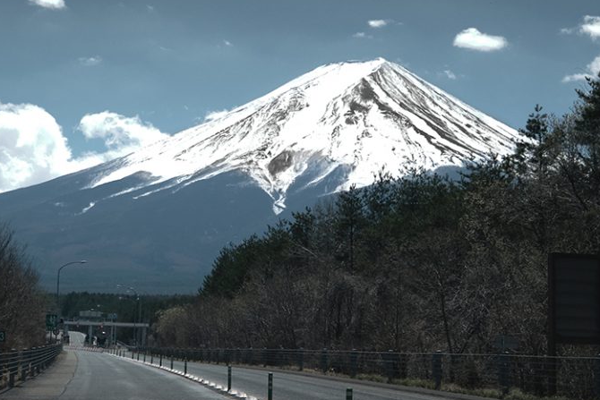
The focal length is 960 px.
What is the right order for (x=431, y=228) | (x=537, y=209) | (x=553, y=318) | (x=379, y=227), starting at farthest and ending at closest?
(x=379, y=227)
(x=431, y=228)
(x=537, y=209)
(x=553, y=318)

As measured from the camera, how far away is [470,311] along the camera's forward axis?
37.2 m

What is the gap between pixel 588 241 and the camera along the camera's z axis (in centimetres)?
3479

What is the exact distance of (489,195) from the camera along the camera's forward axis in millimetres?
41157

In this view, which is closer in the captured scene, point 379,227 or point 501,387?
point 501,387

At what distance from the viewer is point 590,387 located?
24.9m

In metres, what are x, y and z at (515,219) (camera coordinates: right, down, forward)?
(8.77, 0.80, 38.99)

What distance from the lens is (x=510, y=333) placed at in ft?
109

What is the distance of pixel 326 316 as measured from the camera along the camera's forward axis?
5600cm

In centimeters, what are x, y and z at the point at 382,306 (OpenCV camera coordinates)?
(411, 528, 4745)

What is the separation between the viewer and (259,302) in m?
71.3

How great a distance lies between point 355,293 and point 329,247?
17.4 meters

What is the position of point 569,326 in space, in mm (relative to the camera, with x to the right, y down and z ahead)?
(7246, 3400, 25840)

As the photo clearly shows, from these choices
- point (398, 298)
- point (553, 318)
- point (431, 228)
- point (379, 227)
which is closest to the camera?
point (553, 318)

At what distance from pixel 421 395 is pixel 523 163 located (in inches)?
735

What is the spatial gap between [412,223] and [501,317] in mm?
28818

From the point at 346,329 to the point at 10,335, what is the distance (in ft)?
59.7

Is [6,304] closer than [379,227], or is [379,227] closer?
[6,304]

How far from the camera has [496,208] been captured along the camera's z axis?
39.2 metres

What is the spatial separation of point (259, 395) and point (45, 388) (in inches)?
326

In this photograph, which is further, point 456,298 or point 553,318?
point 456,298

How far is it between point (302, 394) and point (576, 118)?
1756 centimetres

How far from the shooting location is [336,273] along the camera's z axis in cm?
5595
